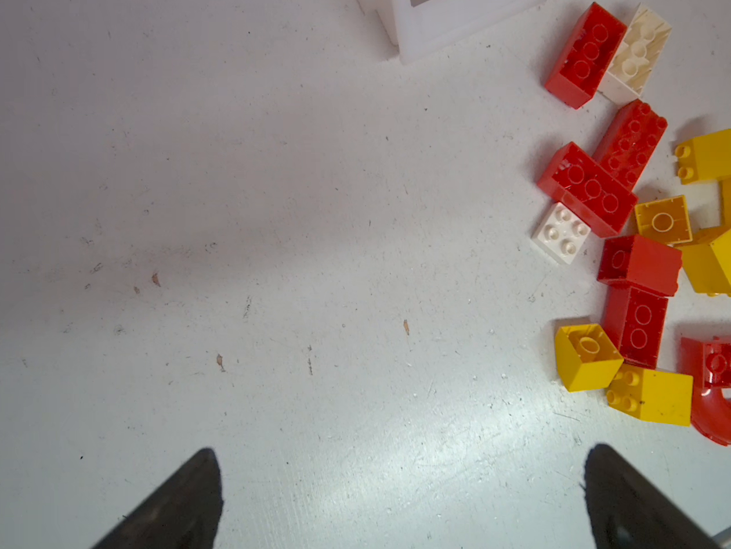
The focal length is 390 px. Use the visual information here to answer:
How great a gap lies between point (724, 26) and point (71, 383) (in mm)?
554

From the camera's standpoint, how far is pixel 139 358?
260 millimetres

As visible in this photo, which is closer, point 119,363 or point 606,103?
point 119,363

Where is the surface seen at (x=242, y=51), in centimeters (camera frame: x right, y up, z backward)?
(-8.4, 14.4, -27.1)

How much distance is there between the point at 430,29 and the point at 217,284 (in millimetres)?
207

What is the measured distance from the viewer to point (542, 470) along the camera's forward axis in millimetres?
276

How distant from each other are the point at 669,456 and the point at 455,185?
251 mm

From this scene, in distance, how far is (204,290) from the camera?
264 millimetres

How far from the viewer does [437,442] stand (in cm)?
27.1

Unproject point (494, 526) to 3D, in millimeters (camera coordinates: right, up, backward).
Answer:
(91, -162, -273)

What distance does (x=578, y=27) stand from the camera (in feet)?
0.891

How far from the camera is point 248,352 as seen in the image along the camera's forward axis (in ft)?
0.869

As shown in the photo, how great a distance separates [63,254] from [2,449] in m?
0.111

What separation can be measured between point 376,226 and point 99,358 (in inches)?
7.48

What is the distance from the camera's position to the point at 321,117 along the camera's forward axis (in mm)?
273

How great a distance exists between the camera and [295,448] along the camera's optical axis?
10.44 inches

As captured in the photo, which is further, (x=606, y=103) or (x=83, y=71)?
(x=606, y=103)

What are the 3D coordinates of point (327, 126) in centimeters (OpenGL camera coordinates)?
(-2.5, 9.8, -27.3)

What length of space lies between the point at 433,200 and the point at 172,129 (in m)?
0.182

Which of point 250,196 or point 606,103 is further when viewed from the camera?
point 606,103

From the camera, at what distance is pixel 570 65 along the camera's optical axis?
0.878 ft
